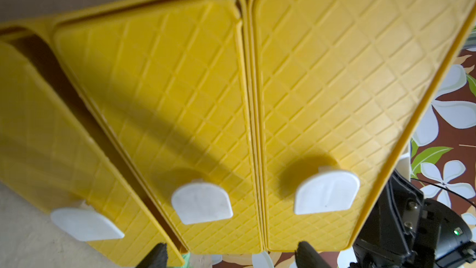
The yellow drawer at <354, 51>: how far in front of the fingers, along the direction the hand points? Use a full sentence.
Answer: The remaining forward travel before the fingers are even with the yellow drawer at <354, 51> is 1.3 cm.
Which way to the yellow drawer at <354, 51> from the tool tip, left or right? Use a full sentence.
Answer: With respect to the fingers, the yellow drawer at <354, 51> is located on the right.
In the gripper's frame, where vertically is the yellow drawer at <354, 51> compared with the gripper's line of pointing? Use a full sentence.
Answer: To line the gripper up with the yellow drawer at <354, 51> in its own frame, it must move 8.7 cm up.
